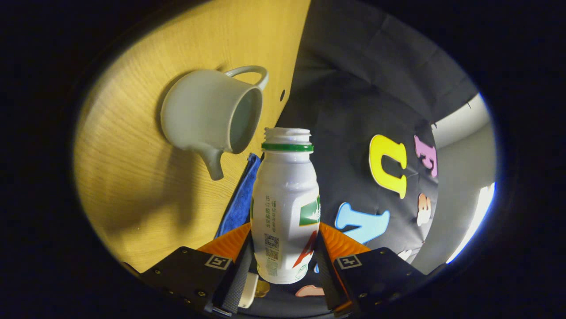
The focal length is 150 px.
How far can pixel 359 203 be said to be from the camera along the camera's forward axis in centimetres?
47.8

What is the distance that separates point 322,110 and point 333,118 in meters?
0.06

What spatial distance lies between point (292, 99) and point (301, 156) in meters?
0.58

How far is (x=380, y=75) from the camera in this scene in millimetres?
499

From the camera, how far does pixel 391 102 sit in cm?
52.8

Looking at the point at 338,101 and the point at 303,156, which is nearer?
the point at 303,156

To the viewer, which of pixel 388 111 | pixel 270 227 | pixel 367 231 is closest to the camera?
pixel 270 227

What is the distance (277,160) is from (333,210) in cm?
46.9

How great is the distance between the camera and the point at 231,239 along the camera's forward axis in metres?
0.10

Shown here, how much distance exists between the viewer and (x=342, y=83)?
53.5 centimetres

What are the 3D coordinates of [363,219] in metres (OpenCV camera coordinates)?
(0.317, 0.258, 0.456)

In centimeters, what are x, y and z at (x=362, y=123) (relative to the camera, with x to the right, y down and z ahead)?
(37.1, -21.1, 56.5)

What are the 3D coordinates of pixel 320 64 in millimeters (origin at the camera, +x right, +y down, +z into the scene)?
(185, -558, 527)

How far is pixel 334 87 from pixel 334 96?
0.192ft

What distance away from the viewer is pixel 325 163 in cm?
54.3

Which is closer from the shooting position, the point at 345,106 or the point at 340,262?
the point at 340,262

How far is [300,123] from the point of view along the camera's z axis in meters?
0.59

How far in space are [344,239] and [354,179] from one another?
1.557ft

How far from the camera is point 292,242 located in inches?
3.53

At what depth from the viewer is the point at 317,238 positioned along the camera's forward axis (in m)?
0.11

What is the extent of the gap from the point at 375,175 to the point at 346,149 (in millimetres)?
187

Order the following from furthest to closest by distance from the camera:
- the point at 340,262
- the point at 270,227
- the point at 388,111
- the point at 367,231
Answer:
the point at 388,111, the point at 367,231, the point at 270,227, the point at 340,262

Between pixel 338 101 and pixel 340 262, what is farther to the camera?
pixel 338 101
